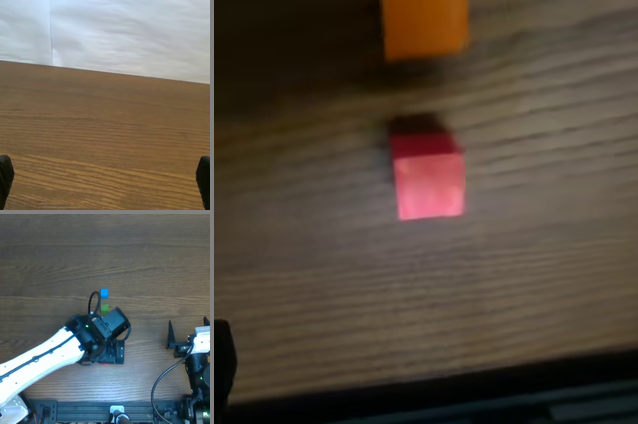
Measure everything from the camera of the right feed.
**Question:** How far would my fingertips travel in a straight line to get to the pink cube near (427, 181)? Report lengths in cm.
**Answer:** 6.9 cm.

